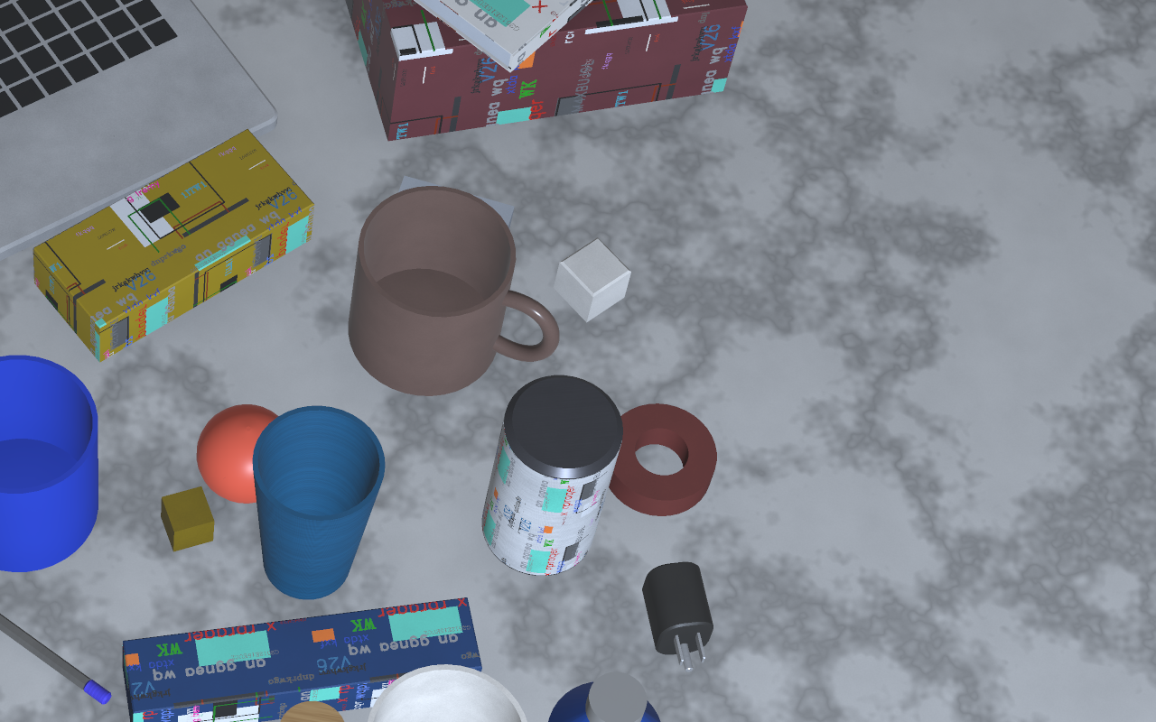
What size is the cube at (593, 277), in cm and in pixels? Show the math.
True span ≈ 4.0 cm
Edge pixels: (568, 302), (616, 256)
Span in the image = √((616 - 568)² + (302 - 256)²) = 66 px
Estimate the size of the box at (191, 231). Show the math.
True span ≈ 16.0 cm
Edge pixels: (57, 310), (288, 176)
Span in the image = √((288 - 57)² + (310 - 176)²) = 267 px
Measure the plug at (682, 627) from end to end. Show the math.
True span ≈ 6.1 cm
Edge pixels: (667, 564), (692, 670)
Span in the image = √((692 - 667)² + (670 - 564)²) = 109 px
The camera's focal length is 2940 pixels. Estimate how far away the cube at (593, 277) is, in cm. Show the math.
Distance from the camera = focal length × true span / span in the image = 2940 × 4.0 / 66 = 178.2 cm
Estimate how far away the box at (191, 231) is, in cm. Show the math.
Distance from the camera = focal length × true span / span in the image = 2940 × 16.0 / 267 = 176.2 cm
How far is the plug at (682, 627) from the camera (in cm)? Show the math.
Distance from the camera = focal length × true span / span in the image = 2940 × 6.1 / 109 = 164.5 cm
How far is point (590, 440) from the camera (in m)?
1.603
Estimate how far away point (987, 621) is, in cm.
171.8
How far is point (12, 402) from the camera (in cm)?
165.5
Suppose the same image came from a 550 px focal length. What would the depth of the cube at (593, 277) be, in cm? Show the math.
Distance from the camera = focal length × true span / span in the image = 550 × 4.0 / 66 = 33.3 cm
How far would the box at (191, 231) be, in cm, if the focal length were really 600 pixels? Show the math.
Distance from the camera = focal length × true span / span in the image = 600 × 16.0 / 267 = 36.0 cm
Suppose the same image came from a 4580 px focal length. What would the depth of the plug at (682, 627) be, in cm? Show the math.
Distance from the camera = focal length × true span / span in the image = 4580 × 6.1 / 109 = 256.3 cm
